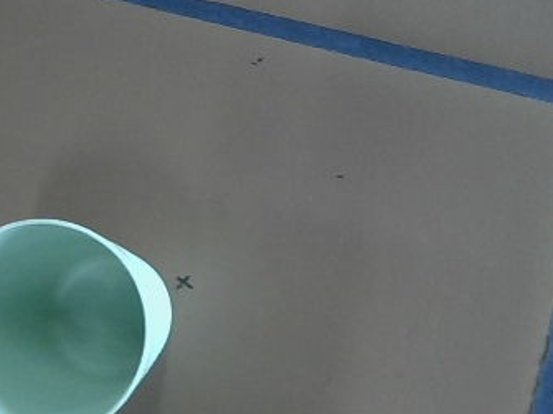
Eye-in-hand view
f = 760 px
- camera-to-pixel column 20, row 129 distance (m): 0.36
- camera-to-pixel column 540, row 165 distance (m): 0.33
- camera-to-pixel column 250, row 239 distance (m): 0.34
